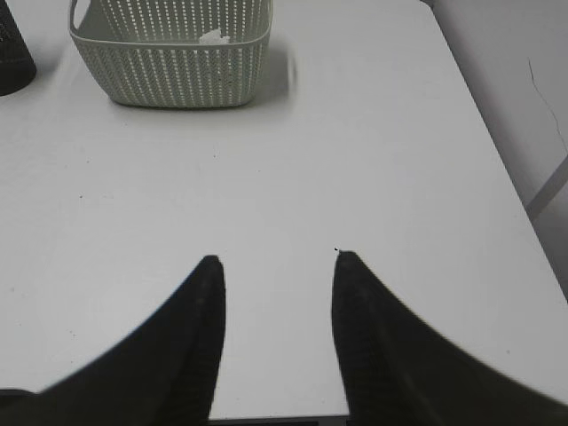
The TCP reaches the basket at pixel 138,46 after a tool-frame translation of 13 cm left, 3 cm up and 34 cm forward.
